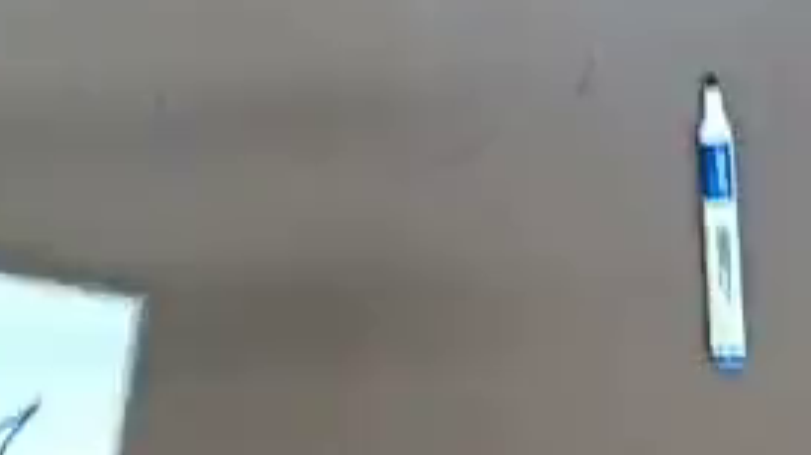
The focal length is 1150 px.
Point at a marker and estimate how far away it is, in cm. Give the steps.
Pixel: (717, 135)
Opposite edges: (710, 75), (729, 369)
Apparent size = √((729 − 710)² + (369 − 75)²) = 295 px
Real size ≈ 13.7 cm
Depth = focal length × real size ÷ apparent size = 1150 × 13.7 ÷ 295 = 53.4 cm
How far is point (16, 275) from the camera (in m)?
0.528
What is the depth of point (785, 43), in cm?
52.6
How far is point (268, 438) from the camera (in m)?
0.540
